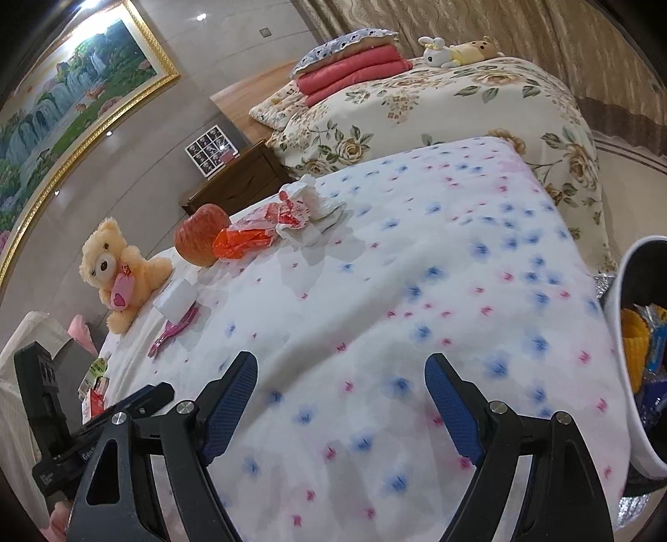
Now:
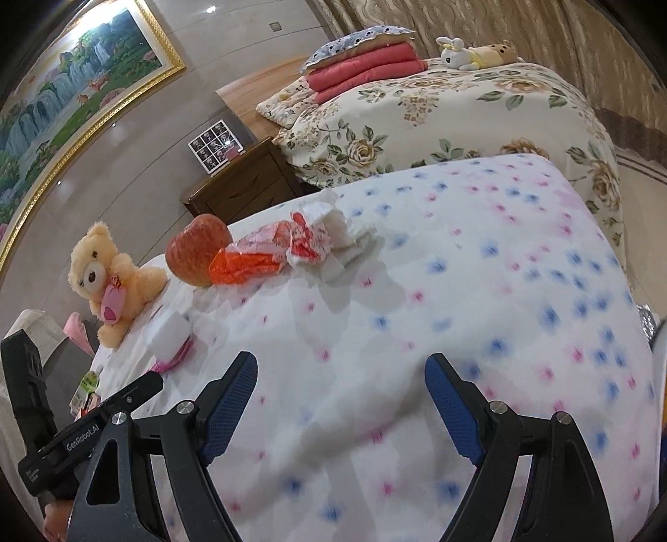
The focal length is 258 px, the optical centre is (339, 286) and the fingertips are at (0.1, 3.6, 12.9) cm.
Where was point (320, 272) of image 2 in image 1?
[301, 236]
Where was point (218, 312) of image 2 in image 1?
[219, 283]
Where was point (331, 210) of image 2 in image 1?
[306, 186]
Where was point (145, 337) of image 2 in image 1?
[156, 306]
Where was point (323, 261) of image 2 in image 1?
[303, 227]
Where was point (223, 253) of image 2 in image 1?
[224, 232]
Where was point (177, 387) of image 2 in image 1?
[184, 346]
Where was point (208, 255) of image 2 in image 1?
[211, 236]
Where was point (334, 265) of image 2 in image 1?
[312, 231]
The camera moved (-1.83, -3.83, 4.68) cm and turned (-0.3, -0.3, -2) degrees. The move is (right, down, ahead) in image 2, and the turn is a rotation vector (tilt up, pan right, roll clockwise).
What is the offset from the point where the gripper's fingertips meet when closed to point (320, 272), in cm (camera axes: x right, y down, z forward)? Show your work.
Match in image 1: (301, 236)
Lens distortion: small
With the camera's turn undone = (301, 236) rotated by (0.3, 0.3, 2) degrees = (304, 233)
Shift in y = 233 - 272 = -39 px
Pixels from centre = 233 - 286 = -53 px
Depth = (focal length × move down - pixels from centre × move ahead) / shift = (258 × (-3.83) - (-53) × 4.68) / (-39) = (-988.14 - (-248.04)) / (-39) = -740.1 / (-39) = 19.0 cm
Right of the camera = (x - centre x) × depth / focal length = (320 - 339) × 19.0 / 258 = -1.4 cm
Down from the camera = (y - centre y) × depth / focal length = (272 - 286) × 19.0 / 258 = -1.0 cm
From the fingertips = (right, down, depth) - fingertips = (-1.4, -1.0, 19.0) - (0.1, 3.6, 12.9) = (-1.5, -4.6, 6.1) cm
Would the fingertips close on that exact spot? no
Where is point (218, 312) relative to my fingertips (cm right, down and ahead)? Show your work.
Match in image 1: (219, 283)
Lens distortion: too large to triangulate
Depth ≈ 24.7 cm
Right of the camera ≈ -12.6 cm
Down from the camera ≈ 2.7 cm
From the fingertips = (right, down, depth) - fingertips = (-12.6, 2.7, 24.7) - (0.1, 3.6, 12.9) = (-12.7, -0.9, 11.8) cm
Would the fingertips close on that exact spot? no
